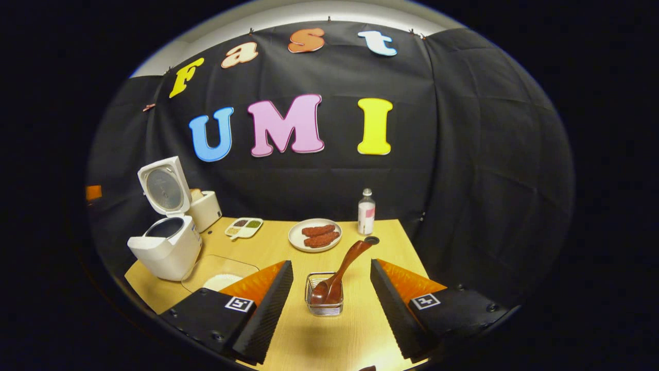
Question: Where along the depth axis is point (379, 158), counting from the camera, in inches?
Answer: 29.0

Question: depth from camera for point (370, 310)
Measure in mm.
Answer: 265

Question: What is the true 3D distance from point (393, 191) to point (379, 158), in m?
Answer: 0.207

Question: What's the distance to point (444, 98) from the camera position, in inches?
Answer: 22.9

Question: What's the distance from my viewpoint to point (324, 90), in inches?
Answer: 24.4

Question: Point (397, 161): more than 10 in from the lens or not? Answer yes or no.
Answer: yes

